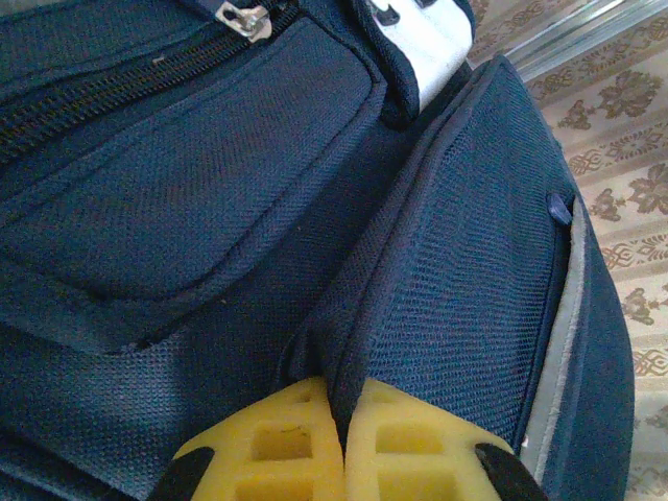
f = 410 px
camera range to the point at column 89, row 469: 8.1 centimeters
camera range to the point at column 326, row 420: 7.1 centimeters
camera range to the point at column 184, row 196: 9.9 centimeters
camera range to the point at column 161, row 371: 9.2 centimeters
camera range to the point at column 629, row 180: 54.2 centimeters
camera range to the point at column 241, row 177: 10.9 centimeters
